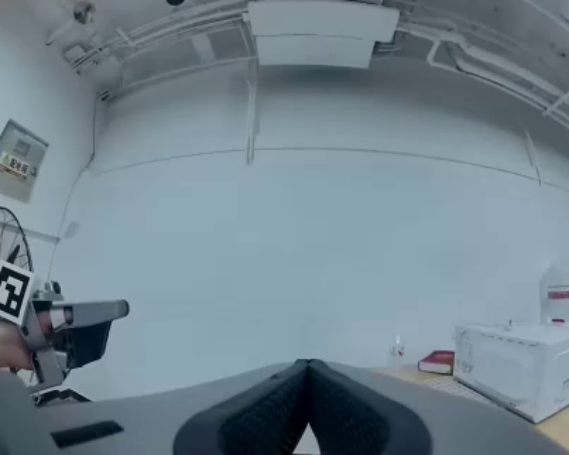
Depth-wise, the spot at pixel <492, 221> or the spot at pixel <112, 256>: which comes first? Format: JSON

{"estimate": "spot at pixel <492, 221>"}

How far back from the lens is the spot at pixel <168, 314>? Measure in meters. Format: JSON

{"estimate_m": 1.288}

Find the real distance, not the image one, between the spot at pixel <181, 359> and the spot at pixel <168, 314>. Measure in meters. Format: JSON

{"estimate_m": 0.313}

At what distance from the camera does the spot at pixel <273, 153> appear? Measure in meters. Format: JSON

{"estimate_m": 1.511}

